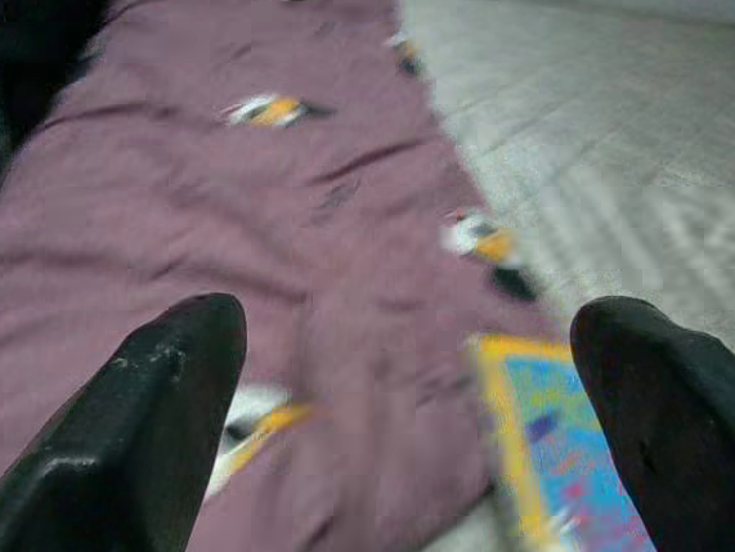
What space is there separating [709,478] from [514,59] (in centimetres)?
103.9

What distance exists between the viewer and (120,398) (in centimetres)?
6.3

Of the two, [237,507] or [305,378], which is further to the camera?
[305,378]

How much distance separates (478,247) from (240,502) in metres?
0.332

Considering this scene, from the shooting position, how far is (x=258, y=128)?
622 mm

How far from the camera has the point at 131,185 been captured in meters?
0.509

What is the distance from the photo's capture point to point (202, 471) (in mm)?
82

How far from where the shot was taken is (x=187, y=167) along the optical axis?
1.757ft

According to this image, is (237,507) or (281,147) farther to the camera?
(281,147)

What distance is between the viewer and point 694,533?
6.5 centimetres

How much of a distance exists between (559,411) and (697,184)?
51.3cm

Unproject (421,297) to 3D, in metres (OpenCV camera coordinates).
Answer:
(0.045, 0.018, 0.432)

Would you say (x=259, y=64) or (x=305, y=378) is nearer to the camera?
(x=305, y=378)

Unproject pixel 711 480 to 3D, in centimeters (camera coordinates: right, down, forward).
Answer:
(4.1, 2.4, 6.1)

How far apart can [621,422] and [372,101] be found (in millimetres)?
684

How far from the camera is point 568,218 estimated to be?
23.59 inches

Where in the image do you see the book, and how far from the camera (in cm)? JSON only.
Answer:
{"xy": [568, 497], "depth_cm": 31.4}

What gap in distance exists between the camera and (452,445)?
30.2cm
